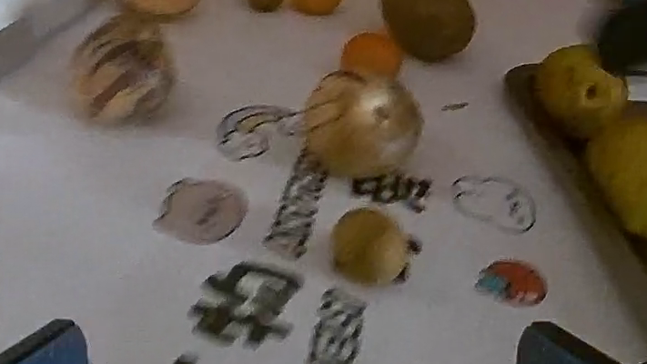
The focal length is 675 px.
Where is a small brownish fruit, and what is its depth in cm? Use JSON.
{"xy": [369, 247], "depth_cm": 23.4}
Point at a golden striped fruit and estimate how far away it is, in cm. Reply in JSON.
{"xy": [365, 125], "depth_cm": 27.6}
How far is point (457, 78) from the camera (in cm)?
40.2
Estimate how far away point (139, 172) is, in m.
0.278
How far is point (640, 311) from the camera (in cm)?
24.3
